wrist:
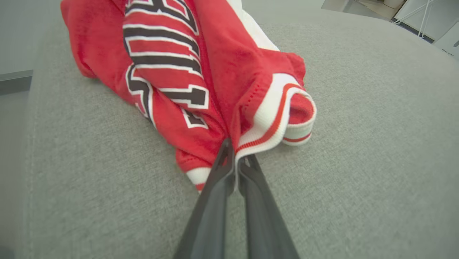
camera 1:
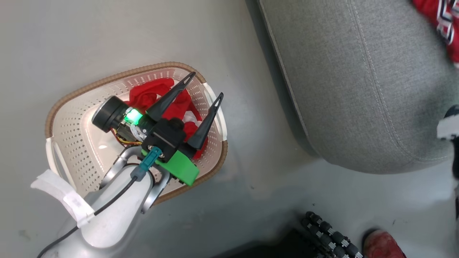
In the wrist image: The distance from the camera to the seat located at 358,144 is 12.9 centimeters.
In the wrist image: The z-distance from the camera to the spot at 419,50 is 28.8 centimeters.
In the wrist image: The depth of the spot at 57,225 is 7.9 centimeters.
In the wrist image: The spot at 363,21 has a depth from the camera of 31.5 centimeters.
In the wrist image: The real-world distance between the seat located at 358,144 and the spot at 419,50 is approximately 32.1 centimeters.
